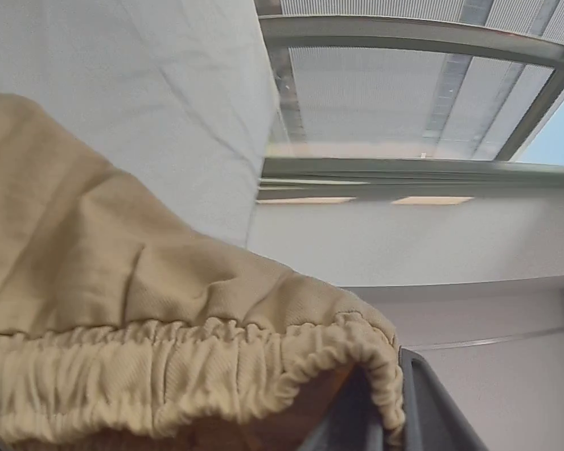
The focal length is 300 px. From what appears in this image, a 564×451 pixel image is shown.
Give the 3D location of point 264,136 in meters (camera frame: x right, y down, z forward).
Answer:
(-0.093, -0.417, 1.405)

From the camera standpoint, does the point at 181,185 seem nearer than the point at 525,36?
Yes

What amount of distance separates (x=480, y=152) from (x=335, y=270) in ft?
4.660

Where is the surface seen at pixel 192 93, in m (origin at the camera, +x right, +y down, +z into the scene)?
(-0.253, -0.340, 0.766)

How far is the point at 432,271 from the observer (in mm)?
1811

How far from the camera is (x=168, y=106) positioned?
673 mm

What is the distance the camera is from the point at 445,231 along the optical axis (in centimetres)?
187.3

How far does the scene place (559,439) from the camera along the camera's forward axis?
156.1cm

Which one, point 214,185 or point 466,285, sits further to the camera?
point 466,285

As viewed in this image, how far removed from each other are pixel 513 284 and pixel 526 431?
58.72 inches

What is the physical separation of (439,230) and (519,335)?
4.528ft

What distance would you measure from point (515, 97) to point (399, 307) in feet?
6.234

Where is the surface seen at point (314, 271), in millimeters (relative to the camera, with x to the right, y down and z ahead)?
(210, 311, 2008)

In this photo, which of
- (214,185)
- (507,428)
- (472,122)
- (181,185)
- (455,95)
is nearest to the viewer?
(181,185)

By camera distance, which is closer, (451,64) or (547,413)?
(451,64)

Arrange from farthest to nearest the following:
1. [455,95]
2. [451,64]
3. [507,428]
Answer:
1. [507,428]
2. [455,95]
3. [451,64]

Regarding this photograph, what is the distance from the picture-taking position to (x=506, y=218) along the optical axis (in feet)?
5.830

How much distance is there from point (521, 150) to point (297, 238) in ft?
6.004

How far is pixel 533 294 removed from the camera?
2.044 meters

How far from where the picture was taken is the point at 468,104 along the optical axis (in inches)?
55.94

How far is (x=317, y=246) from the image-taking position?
6.794 feet

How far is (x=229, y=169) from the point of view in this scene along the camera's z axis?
1056mm

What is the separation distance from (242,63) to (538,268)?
228.1 cm
